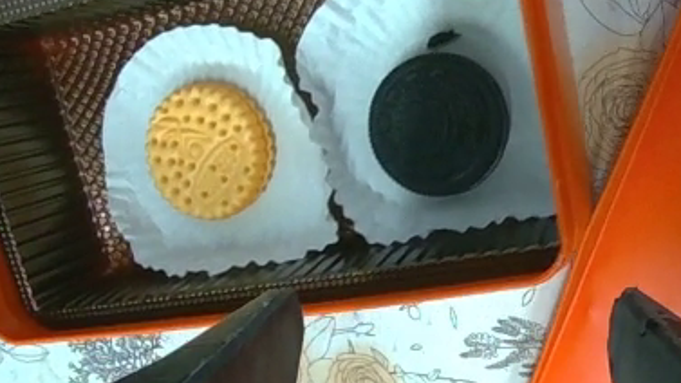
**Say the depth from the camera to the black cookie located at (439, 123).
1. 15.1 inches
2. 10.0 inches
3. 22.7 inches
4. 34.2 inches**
2

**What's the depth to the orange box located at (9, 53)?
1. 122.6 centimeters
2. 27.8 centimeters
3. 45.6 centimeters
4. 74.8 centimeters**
2

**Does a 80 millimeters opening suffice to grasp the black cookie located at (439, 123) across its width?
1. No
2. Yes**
2

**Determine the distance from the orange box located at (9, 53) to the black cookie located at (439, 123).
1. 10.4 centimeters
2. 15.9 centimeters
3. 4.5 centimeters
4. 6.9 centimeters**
2

